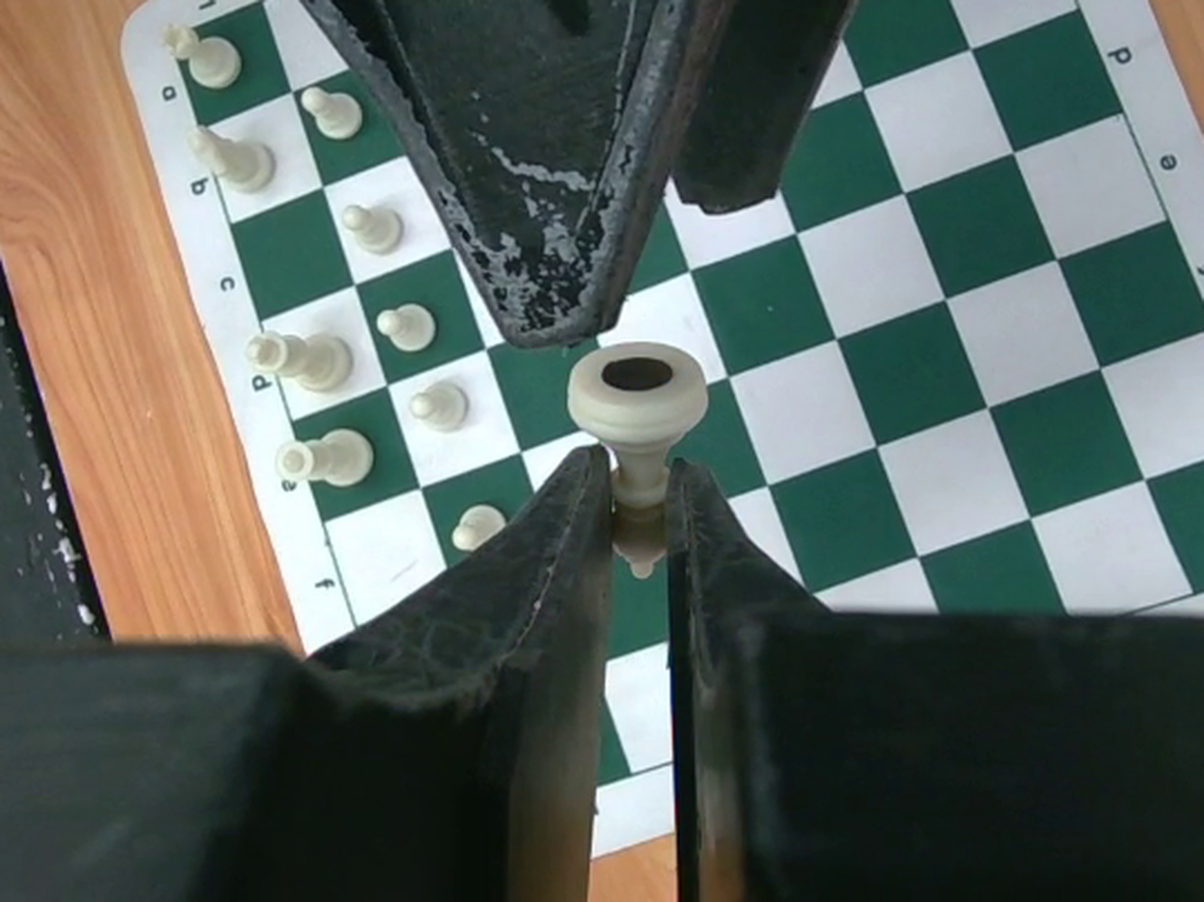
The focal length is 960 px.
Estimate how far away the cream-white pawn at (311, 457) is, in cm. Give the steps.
Real size ≈ 3.2 cm
Edge pixels: (275, 457), (374, 457)
Size in the image = 374 - 275 = 99 px
Depth = focal length · real size / size in the image = 960 · 3.2 / 99 = 31.0 cm
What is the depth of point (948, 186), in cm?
31.0
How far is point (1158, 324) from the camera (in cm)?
30.0
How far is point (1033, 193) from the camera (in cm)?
30.7
